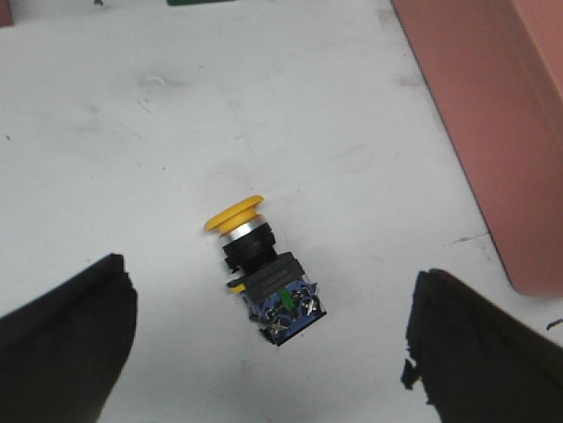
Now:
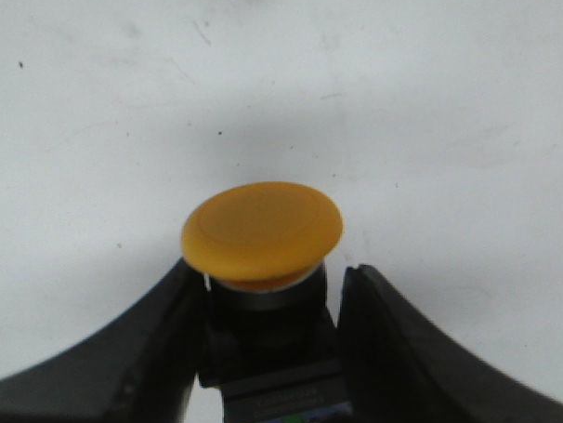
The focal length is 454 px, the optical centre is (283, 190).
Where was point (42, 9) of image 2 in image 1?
[24, 101]
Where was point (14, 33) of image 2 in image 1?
[3, 118]
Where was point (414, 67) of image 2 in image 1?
[293, 114]
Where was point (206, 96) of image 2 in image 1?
[151, 146]
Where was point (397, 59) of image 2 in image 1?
[281, 110]
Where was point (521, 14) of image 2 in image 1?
[354, 76]
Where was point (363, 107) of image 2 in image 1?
[264, 142]
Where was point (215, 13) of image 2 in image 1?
[151, 93]
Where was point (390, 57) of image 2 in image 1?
[276, 109]
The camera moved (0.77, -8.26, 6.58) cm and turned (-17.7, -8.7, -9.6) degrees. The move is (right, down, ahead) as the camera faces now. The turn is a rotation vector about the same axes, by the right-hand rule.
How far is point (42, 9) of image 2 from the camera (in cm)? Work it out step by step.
Match in image 1: (24, 101)
Lens distortion: small
Corrected for the turn = (24, 101) rotated by (17.7, 8.7, 9.6) degrees = (113, -87)
Parallax in y = -87 − 9 = -96 px
Pixels from centre = -87 − 190 = -277 px
Depth = (focal length × move down − pixels from centre × move ahead) ÷ parallax = (454 × (-8.26) − (-277) × 6.58) ÷ (-96) = (-3750.04 − (-1822.66)) ÷ (-96) = -1927.38 ÷ (-96) = 20.1 cm
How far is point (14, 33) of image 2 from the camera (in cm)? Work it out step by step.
Match in image 1: (3, 118)
Lens distortion: small
Corrected for the turn = (3, 118) rotated by (17.7, 8.7, 9.6) degrees = (93, -70)
Parallax in y = -70 − 33 = -103 px
Pixels from centre = -70 − 190 = -260 px
Depth = (focal length × move down − pixels from centre × move ahead) ÷ parallax = (454 × (-8.26) − (-260) × 6.58) ÷ (-103) = (-3750.04 − (-1710.8)) ÷ (-103) = -2039.24 ÷ (-103) = 19.8 cm
